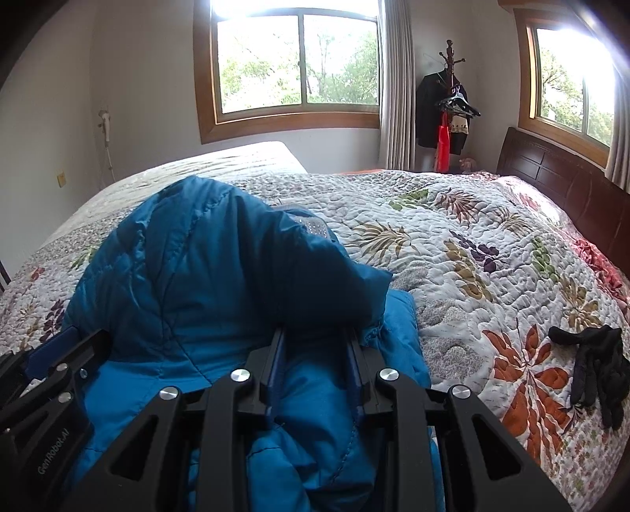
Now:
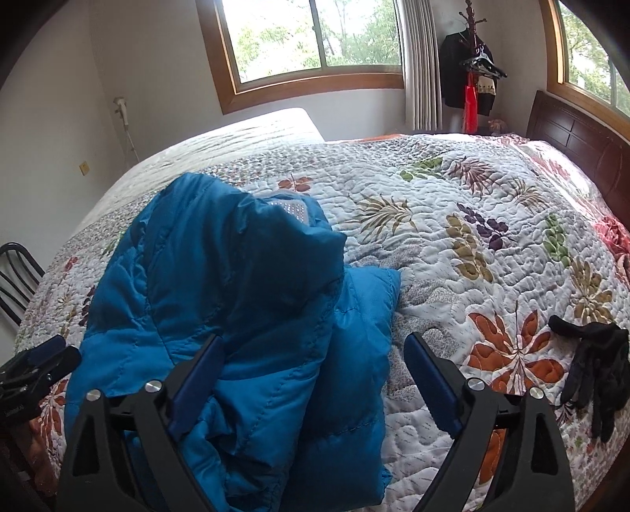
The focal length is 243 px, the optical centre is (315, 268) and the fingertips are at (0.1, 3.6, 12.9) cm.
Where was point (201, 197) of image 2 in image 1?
[223, 201]
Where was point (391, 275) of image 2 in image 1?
[407, 296]
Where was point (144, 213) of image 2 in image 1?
[139, 215]
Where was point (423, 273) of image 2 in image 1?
[434, 293]
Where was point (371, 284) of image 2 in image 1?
[392, 304]
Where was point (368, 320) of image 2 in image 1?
[400, 340]
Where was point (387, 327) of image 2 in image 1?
[418, 347]
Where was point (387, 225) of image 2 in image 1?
[389, 249]
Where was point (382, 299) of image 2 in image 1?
[407, 319]
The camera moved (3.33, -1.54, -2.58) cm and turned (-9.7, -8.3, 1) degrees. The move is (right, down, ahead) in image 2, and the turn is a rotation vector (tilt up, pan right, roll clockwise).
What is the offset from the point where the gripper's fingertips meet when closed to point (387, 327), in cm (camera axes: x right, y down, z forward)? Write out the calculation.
Match in image 1: (418, 347)
Lens distortion: too large to triangulate
Depth by eye ≈ 14.4 cm
Right of the camera ≈ 4.5 cm
Down from the camera ≈ 3.7 cm
Offset = (right, down, depth) - fingertips = (4.5, 3.7, 14.4) - (0.1, 3.6, 12.9) = (4.4, 0.1, 1.5) cm
Would the fingertips close on that exact spot? maybe
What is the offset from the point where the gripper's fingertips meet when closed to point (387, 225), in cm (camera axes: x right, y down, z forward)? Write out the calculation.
Match in image 1: (389, 249)
Lens distortion: small
Corrected for the turn = (389, 249) rotated by (9.7, 8.3, -1) degrees = (432, 202)
Disparity in x = 432 - 387 = 45 px
Pixels from centre = 432 - 315 = 117 px
Depth = (focal length · move right - pixels from centre · move ahead) / disparity = (243 · 3.33 - 117 · (-2.58)) / 45 = (809.19 - (-301.86)) / 45 = 1111.05 / 45 = 24.7 cm
Right of the camera ≈ 7.6 cm
Down from the camera ≈ -4.6 cm
Offset = (right, down, depth) - fingertips = (7.6, -4.6, 24.7) - (0.1, 3.6, 12.9) = (7.5, -8.2, 11.8) cm
Would the fingertips close on that exact spot? no
